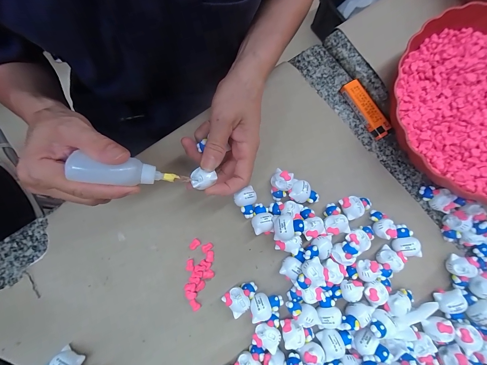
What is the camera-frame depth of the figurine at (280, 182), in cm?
26.7
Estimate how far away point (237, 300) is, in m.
0.235
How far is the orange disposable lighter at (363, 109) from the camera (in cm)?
29.5
